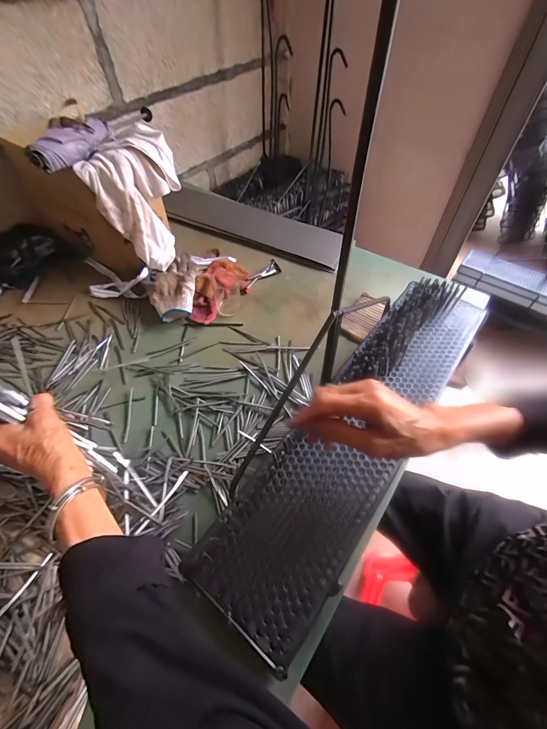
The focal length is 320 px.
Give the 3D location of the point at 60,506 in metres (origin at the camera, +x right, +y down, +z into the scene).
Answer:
(-0.196, 0.131, 0.297)

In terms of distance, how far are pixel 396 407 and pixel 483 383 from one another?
1.361 metres

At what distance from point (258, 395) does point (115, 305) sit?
1.317 ft

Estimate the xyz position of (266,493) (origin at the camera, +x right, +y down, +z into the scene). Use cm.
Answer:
(-0.8, 15.8, 39.5)

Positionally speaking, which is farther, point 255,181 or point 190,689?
point 255,181

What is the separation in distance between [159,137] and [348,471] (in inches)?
28.60

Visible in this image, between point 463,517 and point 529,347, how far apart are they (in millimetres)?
1142

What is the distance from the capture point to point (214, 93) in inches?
48.87

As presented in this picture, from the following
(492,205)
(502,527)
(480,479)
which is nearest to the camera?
(502,527)

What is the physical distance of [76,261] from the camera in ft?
2.629

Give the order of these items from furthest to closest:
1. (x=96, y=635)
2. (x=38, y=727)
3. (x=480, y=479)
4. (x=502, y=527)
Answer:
(x=480, y=479), (x=502, y=527), (x=38, y=727), (x=96, y=635)

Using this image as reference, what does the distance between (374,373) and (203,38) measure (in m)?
1.311

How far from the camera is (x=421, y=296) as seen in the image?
543mm

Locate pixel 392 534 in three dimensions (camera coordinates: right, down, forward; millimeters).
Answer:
(193, 277, 525)

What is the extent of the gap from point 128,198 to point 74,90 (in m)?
0.469

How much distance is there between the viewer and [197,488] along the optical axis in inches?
19.01

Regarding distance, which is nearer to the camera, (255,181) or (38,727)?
(38,727)

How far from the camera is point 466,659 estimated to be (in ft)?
1.171

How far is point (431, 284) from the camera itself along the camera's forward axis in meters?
0.572

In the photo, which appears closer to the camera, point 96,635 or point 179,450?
point 96,635

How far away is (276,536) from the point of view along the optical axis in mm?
369

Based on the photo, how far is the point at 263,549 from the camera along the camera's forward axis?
14.16 inches

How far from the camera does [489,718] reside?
1.031 feet
